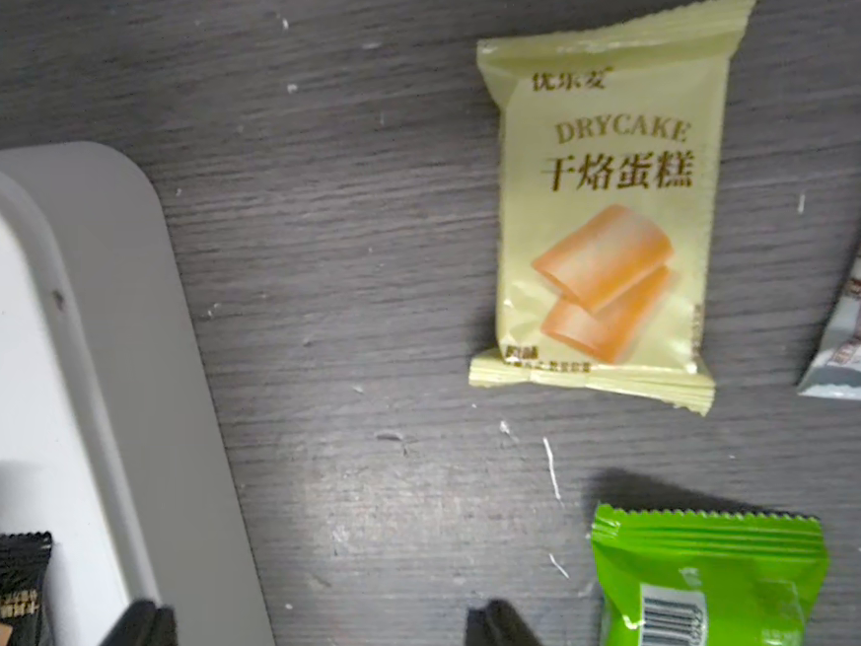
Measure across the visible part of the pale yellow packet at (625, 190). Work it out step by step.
True size ≈ 4.6 cm
Edge pixels: (498, 176), (714, 200)
Size in pixels = √((714 - 498)² + (200 - 176)²) = 217 px
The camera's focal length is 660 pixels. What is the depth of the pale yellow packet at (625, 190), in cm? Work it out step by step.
Depth = focal length × true size / size in pixels = 660 × 4.6 / 217 = 14.0 cm
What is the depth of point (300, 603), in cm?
19.6
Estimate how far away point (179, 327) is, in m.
0.17
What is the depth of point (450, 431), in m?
0.18
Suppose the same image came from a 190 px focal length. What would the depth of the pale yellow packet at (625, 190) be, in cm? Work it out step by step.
Depth = focal length × true size / size in pixels = 190 × 4.6 / 217 = 4.0 cm
